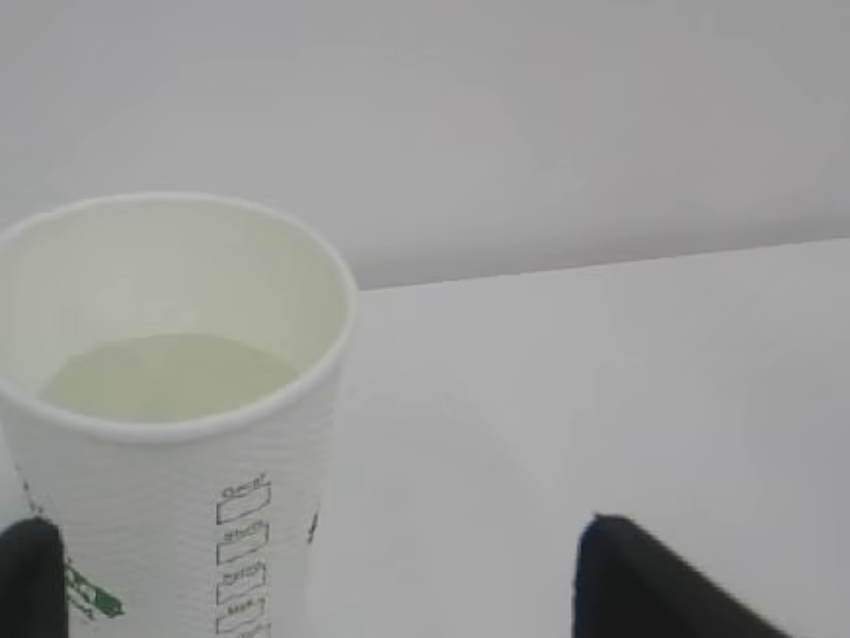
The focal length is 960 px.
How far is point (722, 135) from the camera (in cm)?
43.5
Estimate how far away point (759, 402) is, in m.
0.353
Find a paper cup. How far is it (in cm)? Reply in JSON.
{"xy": [160, 457], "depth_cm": 16.8}
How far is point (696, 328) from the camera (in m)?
0.392
